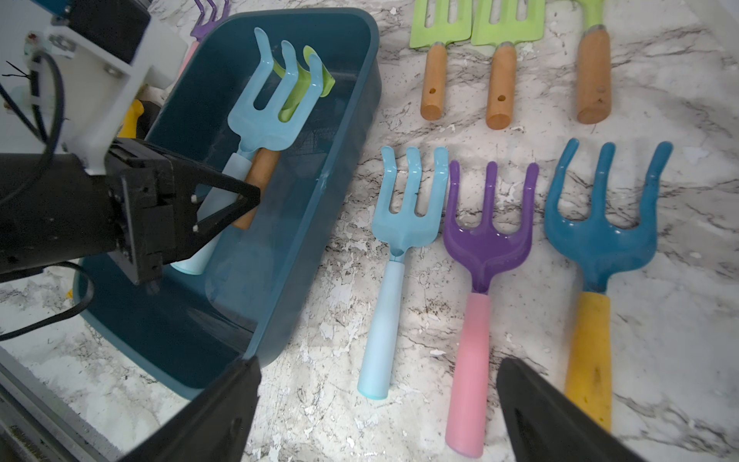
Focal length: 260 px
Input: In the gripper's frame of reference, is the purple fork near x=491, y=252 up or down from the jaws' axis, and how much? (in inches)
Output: 1.0 in down.
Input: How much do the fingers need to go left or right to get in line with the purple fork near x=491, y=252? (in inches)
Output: 3.9 in right.
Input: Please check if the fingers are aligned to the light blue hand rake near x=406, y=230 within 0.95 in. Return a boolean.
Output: False
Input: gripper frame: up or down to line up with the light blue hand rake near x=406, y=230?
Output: Down.
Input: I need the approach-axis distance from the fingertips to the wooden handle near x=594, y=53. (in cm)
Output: 20.5 cm.
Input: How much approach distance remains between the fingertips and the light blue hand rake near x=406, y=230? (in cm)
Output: 15.6 cm.
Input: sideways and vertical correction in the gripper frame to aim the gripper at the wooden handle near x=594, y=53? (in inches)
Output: 7.6 in right; 4.5 in up.
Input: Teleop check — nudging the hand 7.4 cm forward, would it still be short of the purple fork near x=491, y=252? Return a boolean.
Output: True
